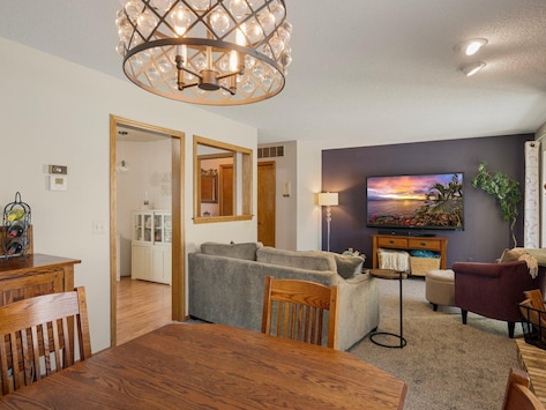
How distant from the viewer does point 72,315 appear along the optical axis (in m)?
1.44

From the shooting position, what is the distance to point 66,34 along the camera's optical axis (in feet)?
7.85

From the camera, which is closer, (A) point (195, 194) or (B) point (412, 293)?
(A) point (195, 194)

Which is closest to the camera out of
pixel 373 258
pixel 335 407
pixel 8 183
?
pixel 335 407

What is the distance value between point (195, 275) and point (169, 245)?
73.0 inches

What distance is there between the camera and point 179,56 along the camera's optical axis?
117cm

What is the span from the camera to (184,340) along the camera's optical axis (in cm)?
148

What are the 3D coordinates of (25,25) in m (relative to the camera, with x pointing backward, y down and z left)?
(-2.29, -1.14, 1.57)

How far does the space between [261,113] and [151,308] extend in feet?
8.93

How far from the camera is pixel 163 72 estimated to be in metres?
1.49

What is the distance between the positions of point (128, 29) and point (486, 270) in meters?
3.70

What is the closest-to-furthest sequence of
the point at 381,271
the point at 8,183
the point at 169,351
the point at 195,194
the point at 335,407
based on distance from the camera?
the point at 335,407 → the point at 169,351 → the point at 8,183 → the point at 381,271 → the point at 195,194

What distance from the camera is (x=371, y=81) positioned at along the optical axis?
3.22m

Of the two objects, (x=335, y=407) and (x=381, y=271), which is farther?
(x=381, y=271)

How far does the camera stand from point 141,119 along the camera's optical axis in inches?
135

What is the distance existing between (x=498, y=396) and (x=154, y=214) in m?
4.80

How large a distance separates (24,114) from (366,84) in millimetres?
2783

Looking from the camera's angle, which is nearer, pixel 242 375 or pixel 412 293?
pixel 242 375

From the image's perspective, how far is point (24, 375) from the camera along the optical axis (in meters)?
1.26

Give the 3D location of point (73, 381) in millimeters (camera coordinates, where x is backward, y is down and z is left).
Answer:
(-1149, 569, 643)

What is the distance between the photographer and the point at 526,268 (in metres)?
3.36

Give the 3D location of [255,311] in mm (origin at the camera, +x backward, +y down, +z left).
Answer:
(-3265, 973, 158)

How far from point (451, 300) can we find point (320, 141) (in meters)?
3.47
